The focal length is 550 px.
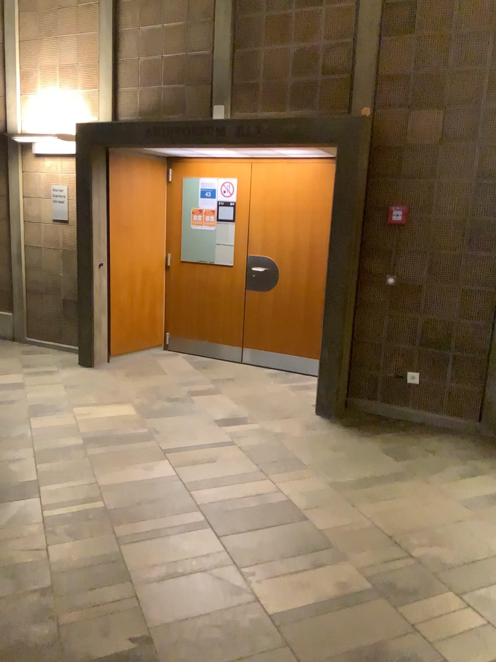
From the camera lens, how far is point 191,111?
4.81 m

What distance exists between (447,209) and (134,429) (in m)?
2.76

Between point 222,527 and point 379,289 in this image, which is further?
point 379,289

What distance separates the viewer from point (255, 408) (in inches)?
175

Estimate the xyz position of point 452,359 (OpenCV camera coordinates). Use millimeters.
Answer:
(1568, 273, 4188)

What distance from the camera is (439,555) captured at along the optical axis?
2.57m

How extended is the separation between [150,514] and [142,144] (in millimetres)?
3246

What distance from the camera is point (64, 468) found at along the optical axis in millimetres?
3186

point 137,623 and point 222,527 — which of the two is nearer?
point 137,623

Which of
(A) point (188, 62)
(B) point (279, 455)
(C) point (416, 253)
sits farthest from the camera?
(A) point (188, 62)

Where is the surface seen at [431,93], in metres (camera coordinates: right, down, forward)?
(1.33, -1.66, 3.95)

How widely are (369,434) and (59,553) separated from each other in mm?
2363

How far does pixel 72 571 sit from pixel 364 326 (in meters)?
2.91

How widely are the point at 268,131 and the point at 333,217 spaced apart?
2.75 feet

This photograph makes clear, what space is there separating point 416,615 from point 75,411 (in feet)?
9.16

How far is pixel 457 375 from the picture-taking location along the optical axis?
165 inches

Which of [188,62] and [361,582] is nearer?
[361,582]

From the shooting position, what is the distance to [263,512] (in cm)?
286

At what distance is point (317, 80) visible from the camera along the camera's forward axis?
14.1 feet

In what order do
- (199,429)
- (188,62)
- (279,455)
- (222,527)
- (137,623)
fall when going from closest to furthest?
(137,623)
(222,527)
(279,455)
(199,429)
(188,62)

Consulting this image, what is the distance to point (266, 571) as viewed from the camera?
2373 mm

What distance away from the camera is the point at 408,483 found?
3.26m

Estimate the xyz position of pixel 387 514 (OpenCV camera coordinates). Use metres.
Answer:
(0.74, 1.01, 2.90)
